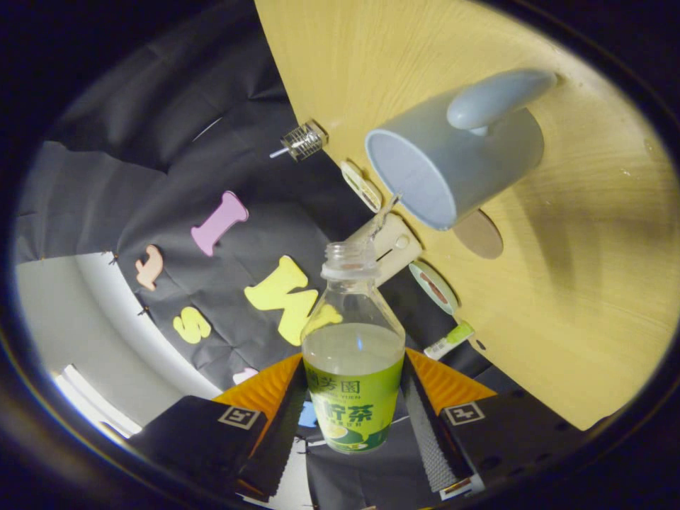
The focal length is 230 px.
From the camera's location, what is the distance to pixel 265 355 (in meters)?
0.89

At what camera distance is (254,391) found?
0.08m

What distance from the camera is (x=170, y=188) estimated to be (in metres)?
0.82

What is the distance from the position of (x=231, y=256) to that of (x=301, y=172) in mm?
467

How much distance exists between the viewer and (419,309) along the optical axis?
31.81 inches

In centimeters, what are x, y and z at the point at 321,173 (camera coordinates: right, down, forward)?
(-6.8, -33.4, 76.6)

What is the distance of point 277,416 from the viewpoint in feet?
0.22

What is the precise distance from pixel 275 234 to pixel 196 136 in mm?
667

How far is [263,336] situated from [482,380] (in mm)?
1007

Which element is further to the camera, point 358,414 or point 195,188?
point 195,188

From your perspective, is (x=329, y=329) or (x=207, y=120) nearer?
(x=329, y=329)

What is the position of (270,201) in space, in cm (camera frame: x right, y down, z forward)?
(-25.9, -22.9, 80.5)

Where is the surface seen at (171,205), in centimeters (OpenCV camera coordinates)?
(-81.2, -27.4, 84.3)

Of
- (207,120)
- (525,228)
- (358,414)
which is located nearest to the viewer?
(358,414)

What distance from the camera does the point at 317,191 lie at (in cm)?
78.2

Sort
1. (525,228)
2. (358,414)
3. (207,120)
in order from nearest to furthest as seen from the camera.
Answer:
(358,414) → (525,228) → (207,120)

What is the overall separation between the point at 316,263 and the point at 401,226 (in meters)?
0.43

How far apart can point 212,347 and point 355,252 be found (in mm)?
1131

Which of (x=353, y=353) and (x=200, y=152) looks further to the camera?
(x=200, y=152)

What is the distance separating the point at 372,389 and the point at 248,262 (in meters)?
0.84

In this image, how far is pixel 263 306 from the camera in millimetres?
874

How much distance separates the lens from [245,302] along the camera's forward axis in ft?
2.88

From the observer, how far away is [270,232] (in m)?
0.82
